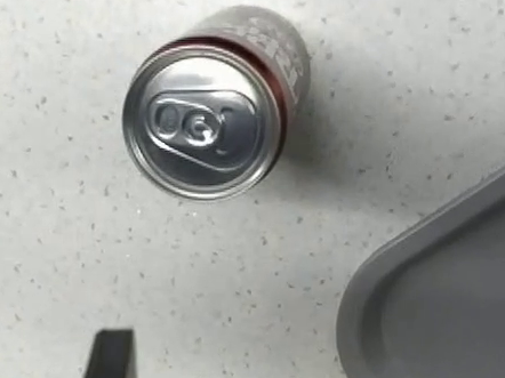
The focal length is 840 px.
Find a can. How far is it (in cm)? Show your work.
Pixel: (219, 86)
Endpoints: (140, 67), (288, 131)
Apparent size = sqrt((288 - 140)^2 + (131 - 67)^2) = 161 px
True size: about 5.3 cm
Distance = focal length * true size / apparent size = 840 * 5.3 / 161 = 27.7 cm
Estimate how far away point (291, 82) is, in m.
0.304
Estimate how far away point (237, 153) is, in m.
0.283
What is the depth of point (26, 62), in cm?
39.1
